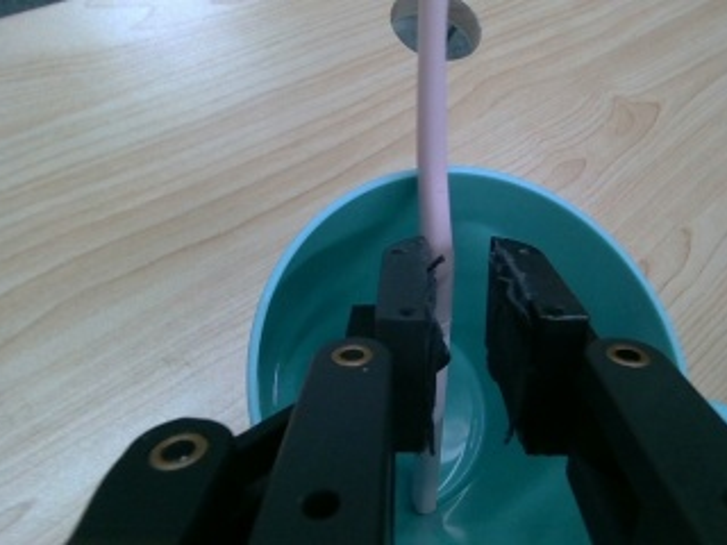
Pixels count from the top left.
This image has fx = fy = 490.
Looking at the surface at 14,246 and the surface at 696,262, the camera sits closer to the surface at 14,246.
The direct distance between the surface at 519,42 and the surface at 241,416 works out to 240 millimeters.
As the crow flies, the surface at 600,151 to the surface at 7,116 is 269 millimeters.
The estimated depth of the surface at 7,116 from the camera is 211 millimeters.
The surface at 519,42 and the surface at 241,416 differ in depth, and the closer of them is the surface at 241,416.
